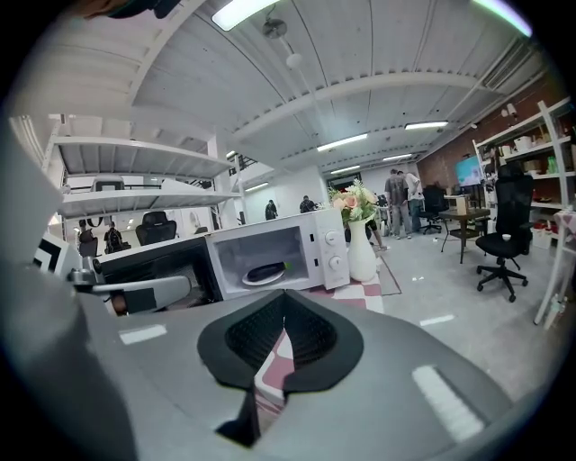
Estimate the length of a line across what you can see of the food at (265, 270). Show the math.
Actual size: about 13.4 cm
Endpoints: (247, 278), (284, 263)
Apparent size = sqrt((284 - 247)^2 + (278 - 263)^2) = 40 px
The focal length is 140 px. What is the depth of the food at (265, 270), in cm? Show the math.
Depth = focal length * actual size / apparent size = 140 * 13.4 / 40 = 46.9 cm
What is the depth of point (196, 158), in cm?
123.2
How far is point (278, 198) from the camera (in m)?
4.864
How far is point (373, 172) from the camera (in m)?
4.365
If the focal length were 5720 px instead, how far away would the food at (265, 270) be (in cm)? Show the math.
Depth = focal length * actual size / apparent size = 5720 * 13.4 / 40 = 1916.2 cm
